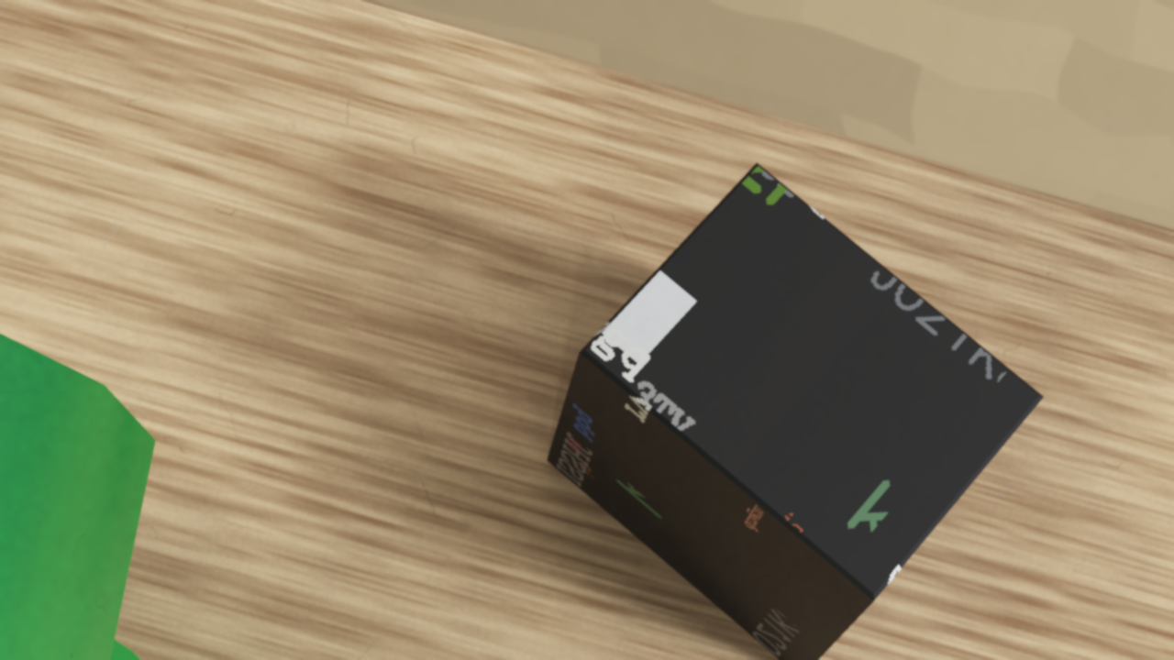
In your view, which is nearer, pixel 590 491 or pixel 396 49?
pixel 590 491

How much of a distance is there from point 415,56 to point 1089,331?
0.161 metres

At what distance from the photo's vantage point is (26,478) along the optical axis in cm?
25.8

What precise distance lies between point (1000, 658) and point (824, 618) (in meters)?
0.062

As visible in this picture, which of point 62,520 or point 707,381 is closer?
point 62,520

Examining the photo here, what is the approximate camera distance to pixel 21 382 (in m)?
0.259

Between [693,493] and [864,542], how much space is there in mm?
37

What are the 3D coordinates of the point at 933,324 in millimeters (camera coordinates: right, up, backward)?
(64, 1, -423)

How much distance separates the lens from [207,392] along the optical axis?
1.563 feet

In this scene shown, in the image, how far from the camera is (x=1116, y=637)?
479 mm

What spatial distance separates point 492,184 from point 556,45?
0.816m

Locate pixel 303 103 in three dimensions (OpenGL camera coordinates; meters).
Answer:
(-0.062, 0.050, -0.501)

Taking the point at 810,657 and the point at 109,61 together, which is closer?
the point at 810,657

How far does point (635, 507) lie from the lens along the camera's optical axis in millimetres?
460

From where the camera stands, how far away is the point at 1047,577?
482 mm

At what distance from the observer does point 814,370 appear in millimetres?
418

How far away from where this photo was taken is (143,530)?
465mm

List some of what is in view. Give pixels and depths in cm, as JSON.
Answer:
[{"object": "box", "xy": [782, 418], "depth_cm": 41.4}]
